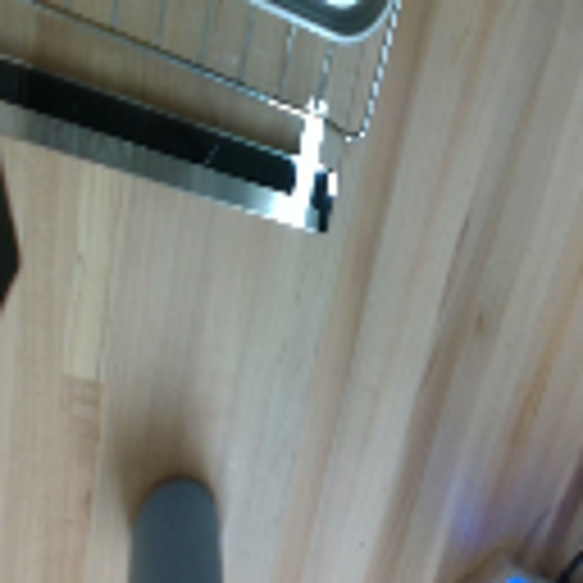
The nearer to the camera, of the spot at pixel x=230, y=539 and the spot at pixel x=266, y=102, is the spot at pixel x=266, y=102.
